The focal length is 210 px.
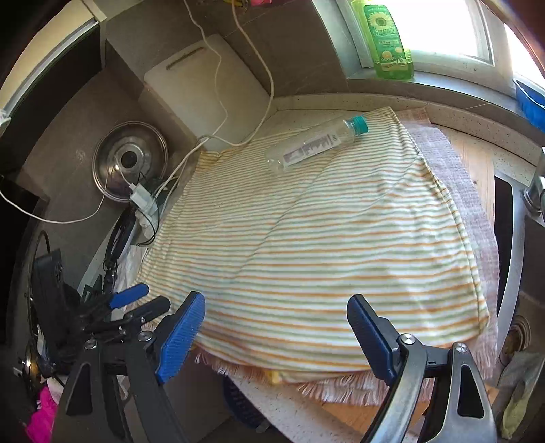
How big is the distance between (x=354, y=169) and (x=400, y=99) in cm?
24.6

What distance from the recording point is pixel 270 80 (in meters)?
0.523

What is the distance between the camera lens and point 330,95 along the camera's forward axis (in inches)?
17.64

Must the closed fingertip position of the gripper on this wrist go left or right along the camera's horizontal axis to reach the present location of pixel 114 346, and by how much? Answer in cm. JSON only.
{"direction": "left", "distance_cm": 7.1}

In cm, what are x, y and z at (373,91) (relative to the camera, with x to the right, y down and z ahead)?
(23.1, -33.6, 36.4)

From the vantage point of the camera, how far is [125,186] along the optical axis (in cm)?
59.9

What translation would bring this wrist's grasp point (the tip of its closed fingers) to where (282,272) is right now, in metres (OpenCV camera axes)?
(0.007, 0.008, 0.119)

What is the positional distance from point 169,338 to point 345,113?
1.848ft

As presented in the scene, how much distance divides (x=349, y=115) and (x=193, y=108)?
41.4 centimetres

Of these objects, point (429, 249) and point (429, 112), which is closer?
point (429, 249)

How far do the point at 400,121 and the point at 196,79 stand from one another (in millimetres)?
530

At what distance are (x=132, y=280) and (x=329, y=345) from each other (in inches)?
19.31

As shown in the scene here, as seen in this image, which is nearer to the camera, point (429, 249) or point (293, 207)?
point (429, 249)

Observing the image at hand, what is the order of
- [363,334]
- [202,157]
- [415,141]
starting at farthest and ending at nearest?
[202,157], [415,141], [363,334]

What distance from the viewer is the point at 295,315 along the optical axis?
0.208 metres

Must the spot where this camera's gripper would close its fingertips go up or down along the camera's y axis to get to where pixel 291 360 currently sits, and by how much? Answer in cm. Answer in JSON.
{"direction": "down", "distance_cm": 8.7}

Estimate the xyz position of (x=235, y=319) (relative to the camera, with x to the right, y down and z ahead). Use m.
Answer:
(-0.049, 0.103, 0.239)

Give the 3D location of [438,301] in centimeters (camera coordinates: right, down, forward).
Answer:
(15.4, 6.3, 14.6)

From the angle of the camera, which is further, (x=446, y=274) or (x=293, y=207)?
(x=293, y=207)

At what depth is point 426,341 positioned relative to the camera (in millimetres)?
132

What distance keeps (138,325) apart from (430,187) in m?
0.362

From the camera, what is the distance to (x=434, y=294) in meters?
0.151

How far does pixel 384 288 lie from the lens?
0.181 meters

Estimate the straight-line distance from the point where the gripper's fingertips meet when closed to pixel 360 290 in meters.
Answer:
0.106

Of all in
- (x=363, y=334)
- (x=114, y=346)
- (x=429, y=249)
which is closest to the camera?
(x=114, y=346)

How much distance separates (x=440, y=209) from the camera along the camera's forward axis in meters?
0.192

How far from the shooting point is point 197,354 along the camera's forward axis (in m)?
0.272
